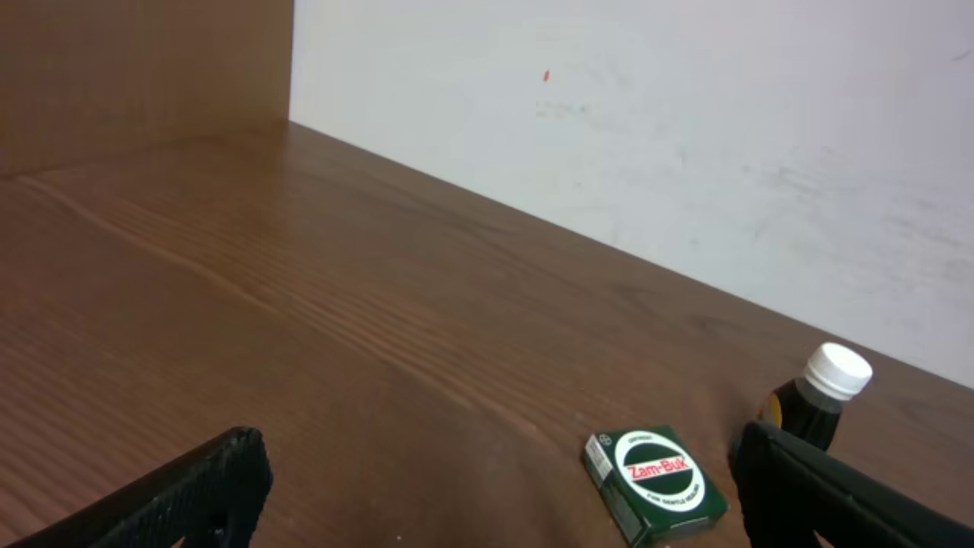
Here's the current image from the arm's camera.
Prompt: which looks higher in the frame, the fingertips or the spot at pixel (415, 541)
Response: The fingertips.

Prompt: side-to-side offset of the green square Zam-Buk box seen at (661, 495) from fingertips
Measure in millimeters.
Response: Right by 97 mm.

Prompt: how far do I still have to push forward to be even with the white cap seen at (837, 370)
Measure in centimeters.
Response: Approximately 15.9 cm.

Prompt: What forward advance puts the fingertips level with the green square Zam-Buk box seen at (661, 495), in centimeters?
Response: Approximately 12.6 cm.

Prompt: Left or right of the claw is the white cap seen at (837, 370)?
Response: Right.

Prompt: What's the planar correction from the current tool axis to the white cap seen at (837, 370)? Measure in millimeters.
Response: Right by 200 mm and down by 101 mm.

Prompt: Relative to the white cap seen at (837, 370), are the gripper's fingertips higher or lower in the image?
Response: Lower.

